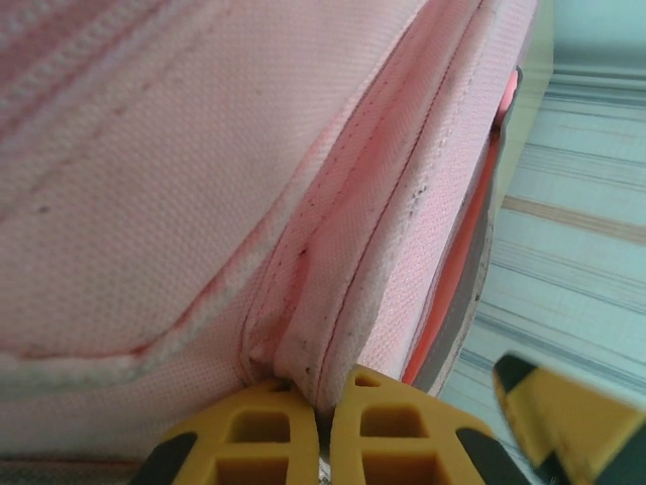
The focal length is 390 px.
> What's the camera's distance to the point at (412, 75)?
72 mm
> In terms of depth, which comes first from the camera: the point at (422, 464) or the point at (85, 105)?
the point at (85, 105)
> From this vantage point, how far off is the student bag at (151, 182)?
44 mm
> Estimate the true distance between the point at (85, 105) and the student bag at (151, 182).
10 mm
